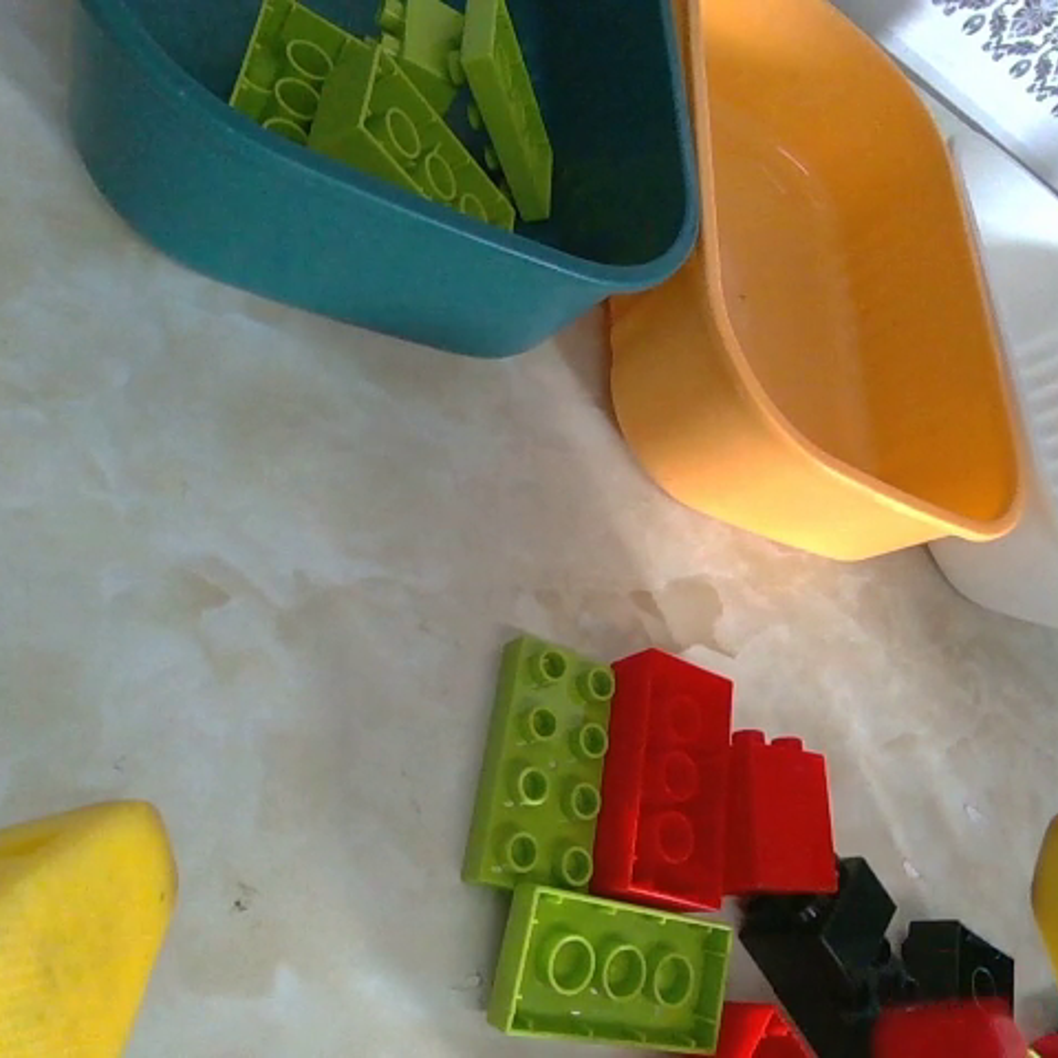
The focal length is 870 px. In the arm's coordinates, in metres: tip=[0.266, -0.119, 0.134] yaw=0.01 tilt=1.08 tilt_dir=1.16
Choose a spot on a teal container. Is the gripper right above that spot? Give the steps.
Teal container: at (241, 203)
Spot straight below the gripper: (242, 912)
Offset right in the image ≈ -0.042 m
Offset up in the image ≈ 0.137 m
Image right, in the arm's axes = (cos(yaw), sin(yaw)) = (cos(0.01), sin(0.01)) = (1.000, 0.010)
Image up, in the arm's axes = (-sin(yaw), cos(yaw)) = (-0.010, 1.000)
Move = offset right * image right + offset up * image up = -0.042 * (1.000, 0.010) + 0.137 * (-0.010, 1.000) = (-0.043, 0.137) m
New position = tip + move = (0.266, -0.119) + (-0.043, 0.137) = (0.223, 0.018) m
Distance to move = sqrt((-0.043)^2 + 0.137^2) = 0.144 m
Lined up (within 0.02 m)? 0.144 >= 0.02, so no
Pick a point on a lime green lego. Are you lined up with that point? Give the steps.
Lime green lego: at (594, 970)
Spot straight below the gripper: (242, 912)
Offset right in the image ≈ 0.081 m
Offset up in the image ≈ -0.010 m
Image right, in the arm's axes = (cos(yaw), sin(yaw)) = (cos(0.01), sin(0.01)) = (1.000, 0.010)
Image up, in the arm's axes = (-sin(yaw), cos(yaw)) = (-0.010, 1.000)
Move = offset right * image right + offset up * image up = 0.081 * (1.000, 0.010) + (-0.010) * (-0.010, 1.000) = (0.081, -0.009) m
New position = tip + move = (0.266, -0.119) + (0.081, -0.009) = (0.347, -0.128) m
Distance to move = sqrt(0.081^2 + (-0.009)^2) = 0.081 m
Lined up (within 0.02 m)? 0.081 >= 0.02, so no
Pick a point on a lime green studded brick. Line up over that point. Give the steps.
Lime green studded brick: at (490, 56)
Spot straight below the gripper: (242, 912)
Offset right in the image ≈ 0.008 m
Offset up in the image ≈ 0.219 m
Image right, in the arm's axes = (cos(yaw), sin(yaw)) = (cos(0.01), sin(0.01)) = (1.000, 0.010)
Image up, in the arm's axes = (-sin(yaw), cos(yaw)) = (-0.010, 1.000)
Move = offset right * image right + offset up * image up = 0.008 * (1.000, 0.010) + 0.219 * (-0.010, 1.000) = (0.006, 0.219) m
New position = tip + move = (0.266, -0.119) + (0.006, 0.219) = (0.272, 0.100) m
Distance to move = sqrt(0.006^2 + 0.219^2) = 0.219 m
Already lined up (within 0.02 m)? 0.219 >= 0.02, so no
